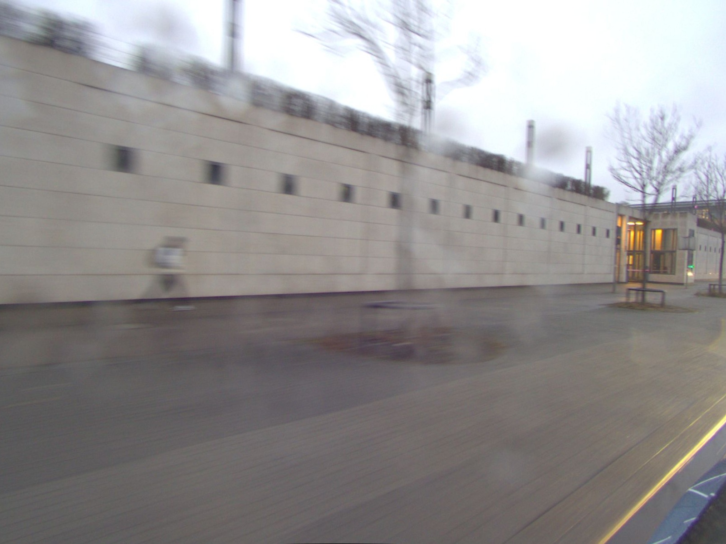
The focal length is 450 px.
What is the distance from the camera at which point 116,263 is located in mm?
10614

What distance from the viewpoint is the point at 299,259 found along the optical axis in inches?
560

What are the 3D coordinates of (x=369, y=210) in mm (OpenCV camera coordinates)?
(219, -2116, 16163)

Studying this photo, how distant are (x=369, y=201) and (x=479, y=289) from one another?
703 cm

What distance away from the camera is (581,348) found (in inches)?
307

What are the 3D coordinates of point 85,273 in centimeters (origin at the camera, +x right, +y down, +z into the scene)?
(-642, 4, 1013)

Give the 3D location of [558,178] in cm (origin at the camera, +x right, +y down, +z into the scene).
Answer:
(1141, -526, 2686)

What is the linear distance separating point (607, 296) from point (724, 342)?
33.6 feet

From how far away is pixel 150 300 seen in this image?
10.1 meters

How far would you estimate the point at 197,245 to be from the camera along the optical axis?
12.0m

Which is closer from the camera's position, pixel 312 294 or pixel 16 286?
pixel 16 286

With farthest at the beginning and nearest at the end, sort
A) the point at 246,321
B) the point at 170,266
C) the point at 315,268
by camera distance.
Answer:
the point at 315,268 > the point at 170,266 > the point at 246,321

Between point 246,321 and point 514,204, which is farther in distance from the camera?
point 514,204

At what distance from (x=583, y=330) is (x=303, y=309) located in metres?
6.23

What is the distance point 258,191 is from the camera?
13101mm

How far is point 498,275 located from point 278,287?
41.1 ft

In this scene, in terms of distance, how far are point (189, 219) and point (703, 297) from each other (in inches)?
905

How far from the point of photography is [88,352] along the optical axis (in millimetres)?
10164

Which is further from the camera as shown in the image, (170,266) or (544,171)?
(544,171)

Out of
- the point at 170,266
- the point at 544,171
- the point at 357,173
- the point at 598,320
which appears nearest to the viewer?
the point at 170,266

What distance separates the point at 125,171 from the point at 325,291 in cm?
694

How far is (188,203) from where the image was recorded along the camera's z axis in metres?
11.7

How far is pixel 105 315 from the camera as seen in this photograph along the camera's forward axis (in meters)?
8.90
